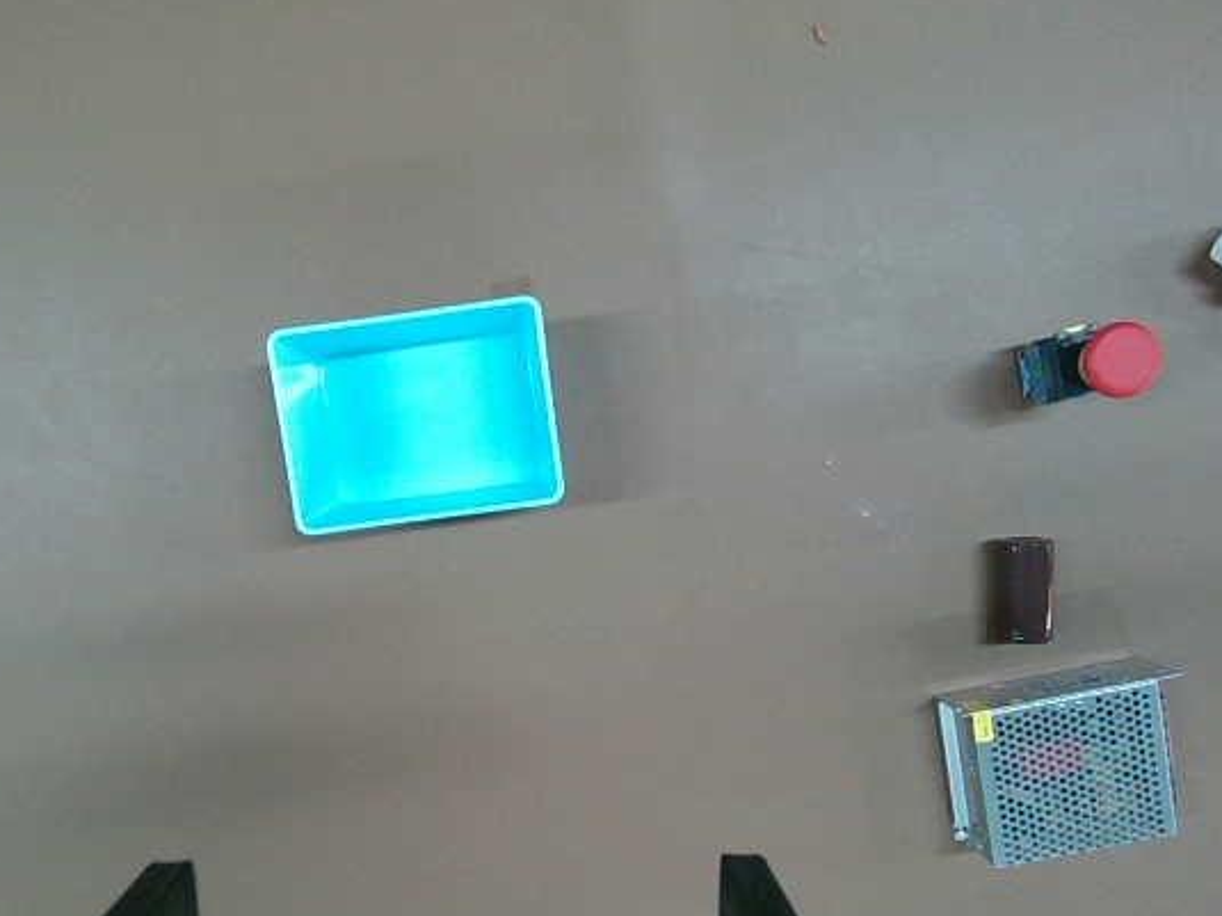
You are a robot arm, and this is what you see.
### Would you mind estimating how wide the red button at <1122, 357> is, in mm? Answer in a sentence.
To fit around the red button at <1122, 357>, the fingers should spread 38 mm.

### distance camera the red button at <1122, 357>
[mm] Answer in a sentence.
The camera sees the red button at <1122, 357> at a depth of 449 mm.

